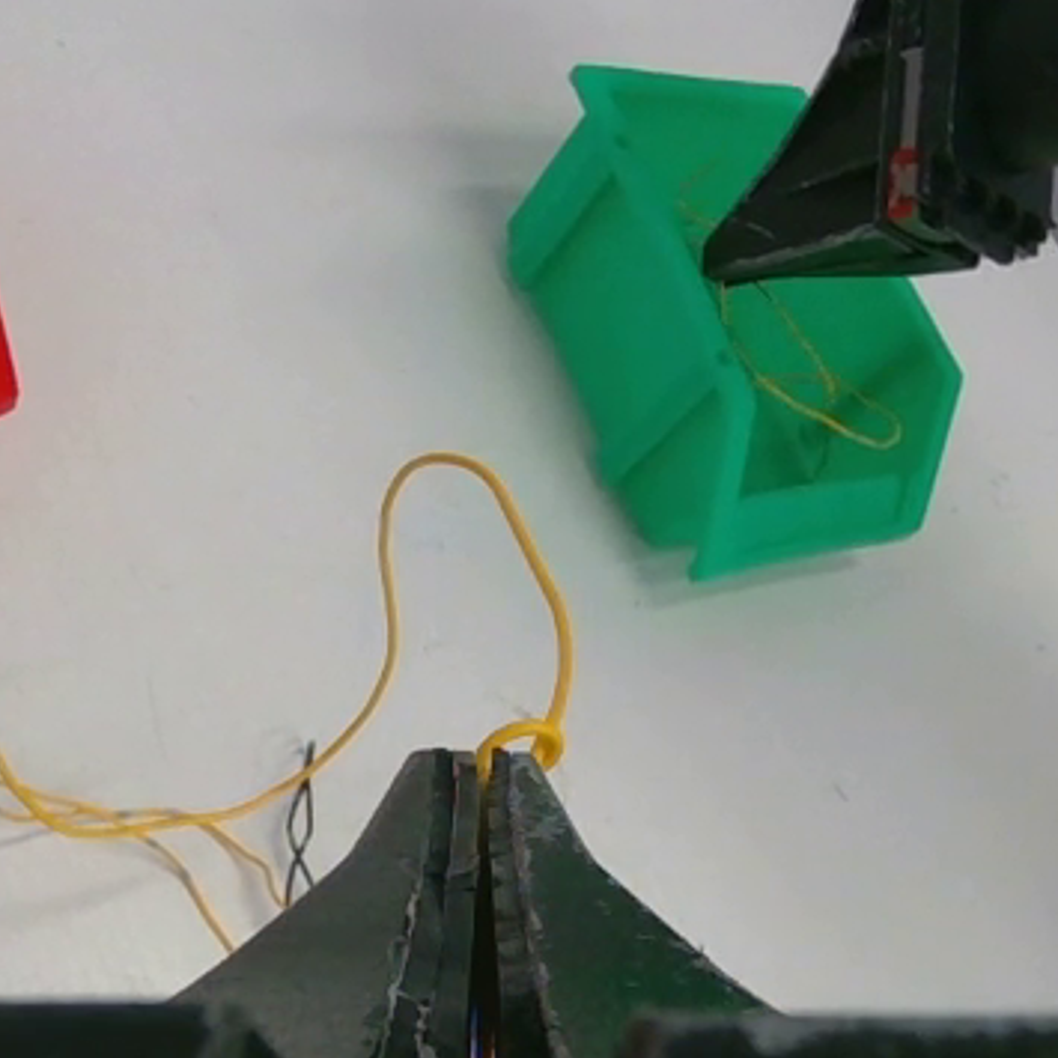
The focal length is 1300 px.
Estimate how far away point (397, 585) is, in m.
0.42
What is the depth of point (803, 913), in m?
0.44
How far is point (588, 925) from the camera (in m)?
0.09
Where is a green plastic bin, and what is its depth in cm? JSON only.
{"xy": [812, 400], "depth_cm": 53.1}
